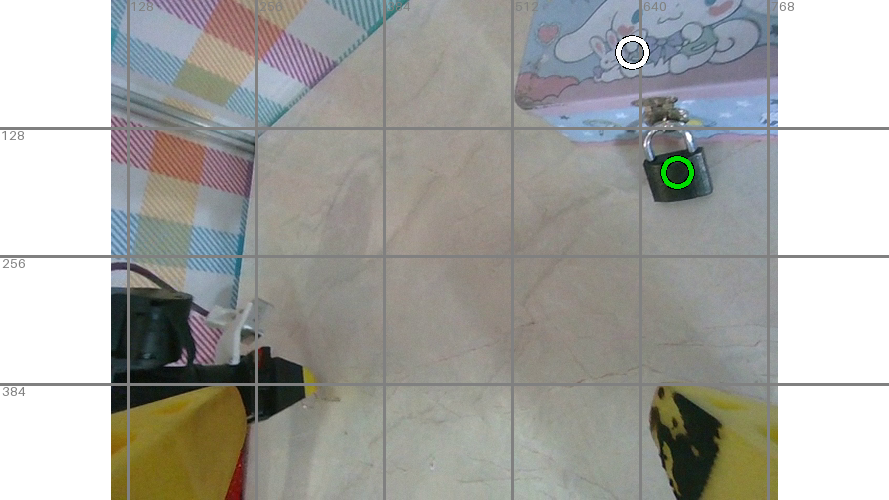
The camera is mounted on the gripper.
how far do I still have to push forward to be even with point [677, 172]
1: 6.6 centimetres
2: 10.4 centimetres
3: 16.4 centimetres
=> 3: 16.4 centimetres
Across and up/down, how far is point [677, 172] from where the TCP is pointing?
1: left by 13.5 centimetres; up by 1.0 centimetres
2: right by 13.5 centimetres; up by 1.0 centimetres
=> 2: right by 13.5 centimetres; up by 1.0 centimetres
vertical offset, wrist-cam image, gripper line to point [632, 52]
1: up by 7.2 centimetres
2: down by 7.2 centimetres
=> 1: up by 7.2 centimetres
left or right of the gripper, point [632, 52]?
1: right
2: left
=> 1: right
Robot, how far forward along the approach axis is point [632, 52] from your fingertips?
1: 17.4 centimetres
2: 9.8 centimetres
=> 1: 17.4 centimetres
